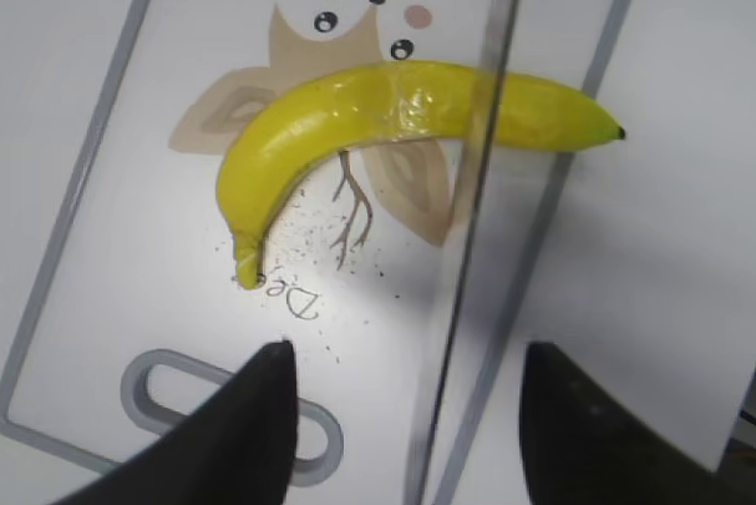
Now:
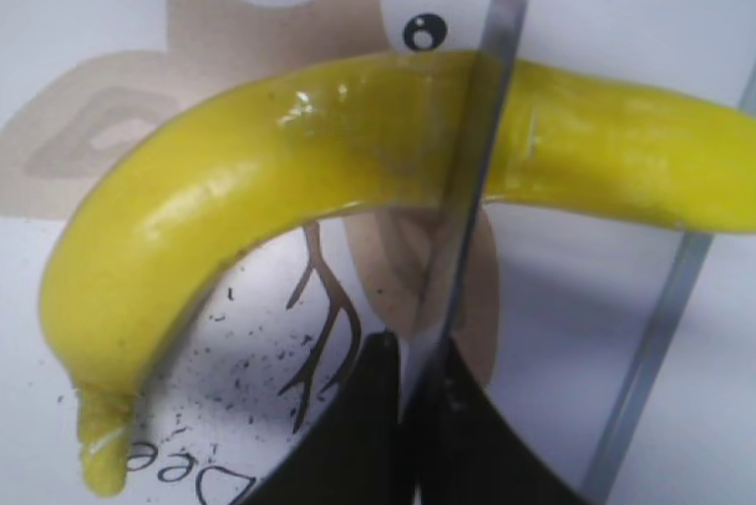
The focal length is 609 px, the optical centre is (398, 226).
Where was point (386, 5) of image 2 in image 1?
[380, 36]
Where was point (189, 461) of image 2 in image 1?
[283, 285]
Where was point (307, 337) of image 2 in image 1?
[343, 217]
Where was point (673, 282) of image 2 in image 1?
[549, 184]
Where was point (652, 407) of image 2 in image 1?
[543, 260]
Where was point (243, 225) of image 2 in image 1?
[308, 148]
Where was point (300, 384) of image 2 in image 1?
[341, 243]
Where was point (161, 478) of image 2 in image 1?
[268, 293]
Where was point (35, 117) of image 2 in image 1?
[205, 103]
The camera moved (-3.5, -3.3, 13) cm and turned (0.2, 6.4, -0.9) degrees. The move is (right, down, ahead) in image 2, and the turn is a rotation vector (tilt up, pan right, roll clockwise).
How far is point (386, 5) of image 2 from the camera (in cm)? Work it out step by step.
In image 1: (380, 36)
Lens distortion: small
Corrected for the turn = (380, 36) rotated by (-0.2, -6.4, 0.9) degrees = (314, 36)
Parallax in x = 314 − 386 = -72 px
Pixels from centre = 314 − 398 = -84 px
Depth = (focal length × move right − pixels from centre × move ahead) / parallax = (609 × (-3.5) − (-84) × 13) / (-72) = (-2131.5 − (-1092)) / (-72) = -1039.5 / (-72) = 14.4 cm
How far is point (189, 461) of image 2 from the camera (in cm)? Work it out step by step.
In image 1: (283, 285)
Lens distortion: small
Corrected for the turn = (283, 285) rotated by (-0.2, -6.4, 0.9) degrees = (210, 286)
Parallax in y = 286 − 461 = -175 px
Pixels from centre = 286 − 226 = 60 px
Depth = (focal length × move down − pixels from centre × move ahead) / parallax = (609 × (-3.3) − 60 × 13) / (-175) = (-2009.7 − 780) / (-175) = -2789.7 / (-175) = 15.9 cm
